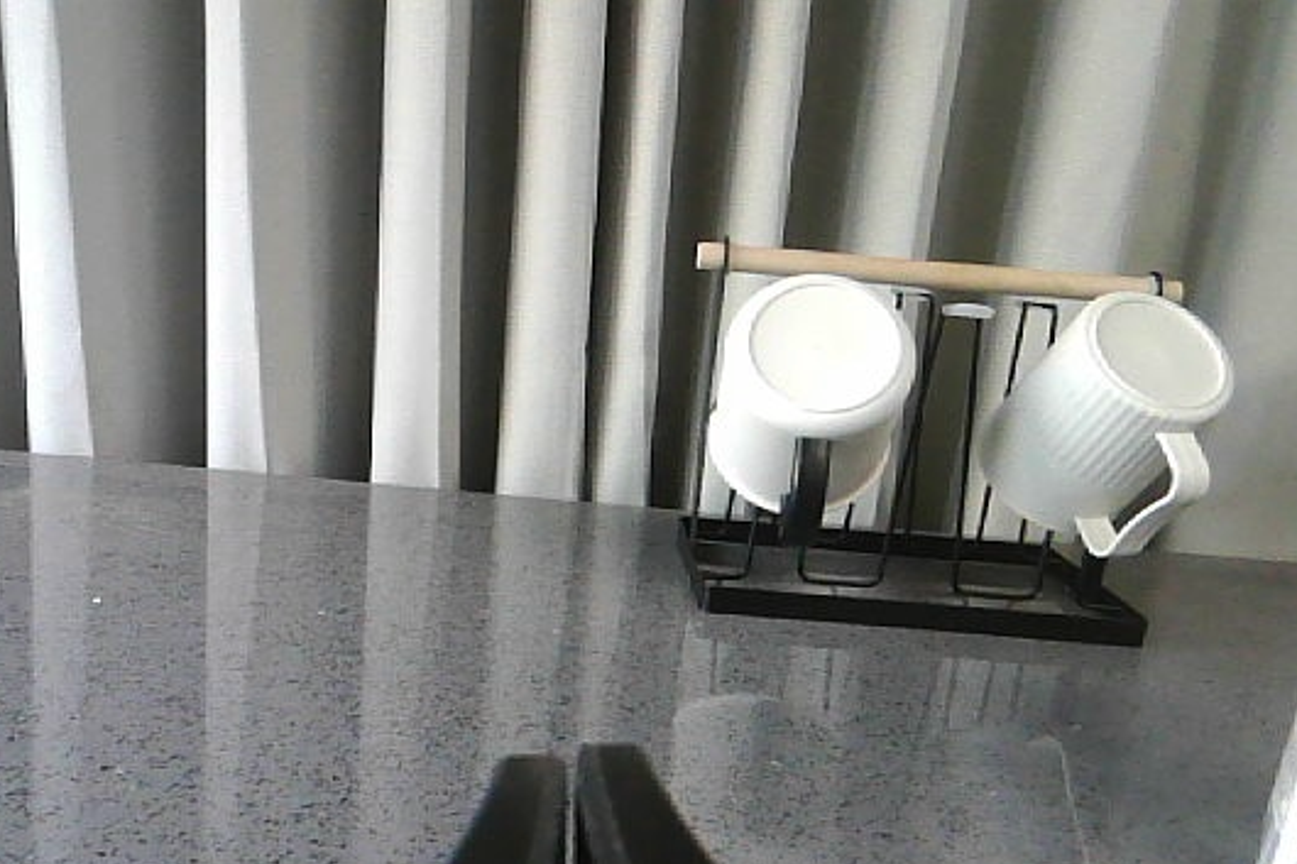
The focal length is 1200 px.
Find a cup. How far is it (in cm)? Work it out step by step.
Pixel: (1107, 414)
Opposite edges: (1042, 359), (1199, 496)
Span in pixels = √((1199 − 1042)² + (496 − 359)²) = 208 px
Actual span ≈ 9.6 cm
Depth = focal length × actual span ÷ span in pixels = 1200 × 9.6 ÷ 208 = 55.4 cm
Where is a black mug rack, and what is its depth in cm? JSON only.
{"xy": [757, 561], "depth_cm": 65.8}
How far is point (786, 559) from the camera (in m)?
0.666
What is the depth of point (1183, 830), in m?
0.430
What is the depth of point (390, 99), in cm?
72.4
